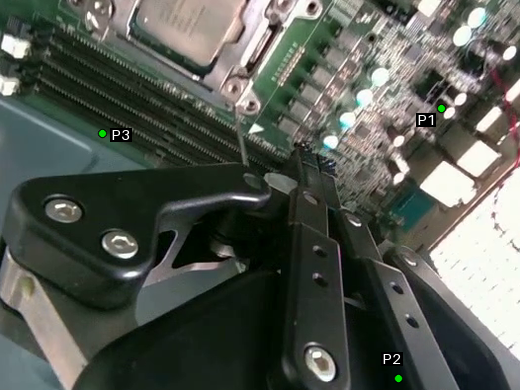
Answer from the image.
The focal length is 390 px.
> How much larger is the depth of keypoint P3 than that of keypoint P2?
Keypoint P3 sits 148 mm further back.
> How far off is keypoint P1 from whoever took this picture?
Maybe 194 mm.
